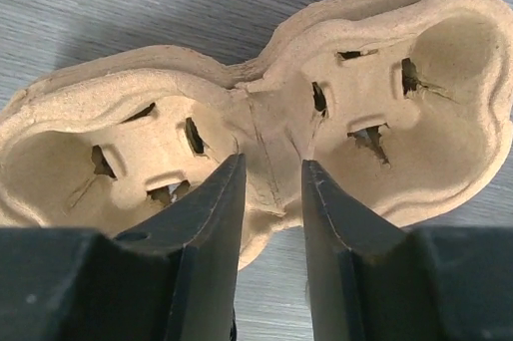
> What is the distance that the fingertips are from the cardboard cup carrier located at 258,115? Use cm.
2.2
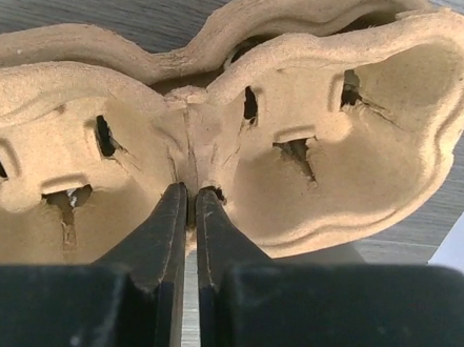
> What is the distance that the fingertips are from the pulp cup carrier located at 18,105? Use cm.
6.5
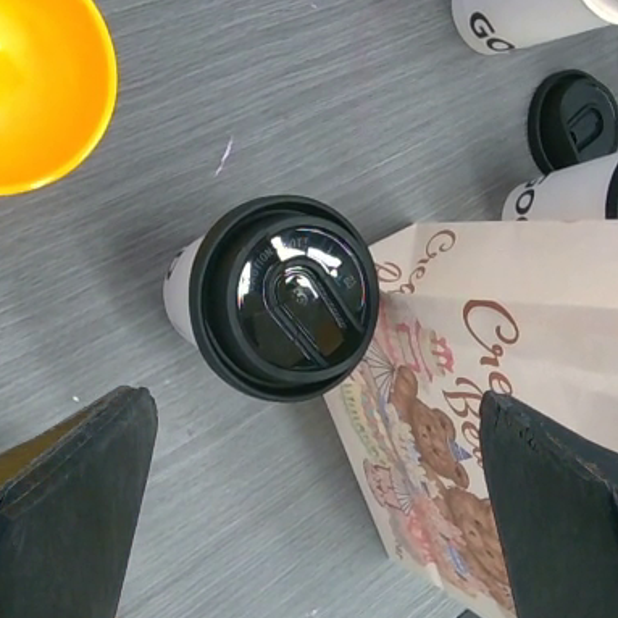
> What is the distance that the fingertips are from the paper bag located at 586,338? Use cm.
10.0
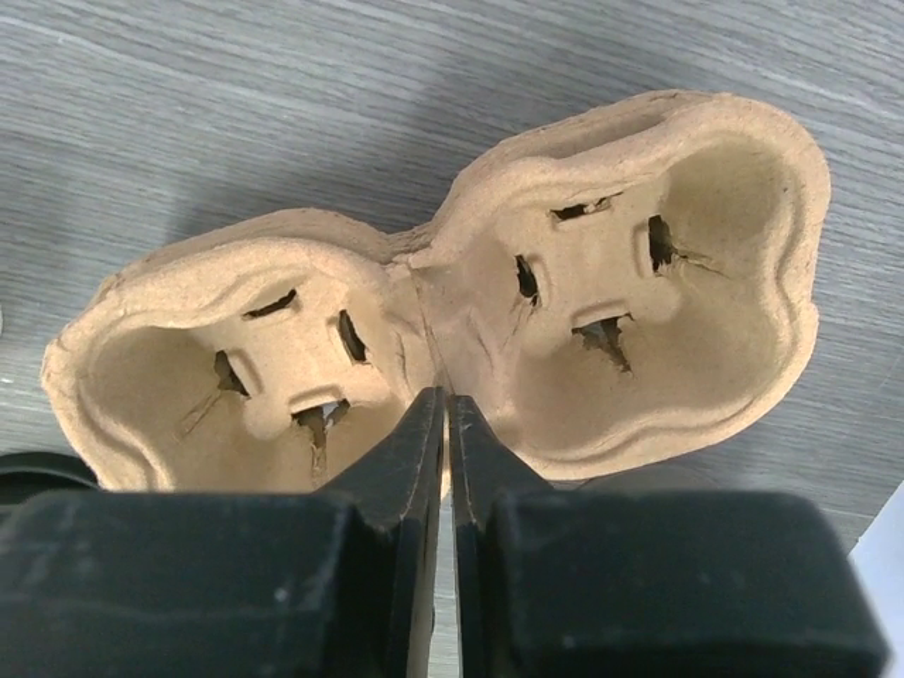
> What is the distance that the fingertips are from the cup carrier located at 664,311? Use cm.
8.6
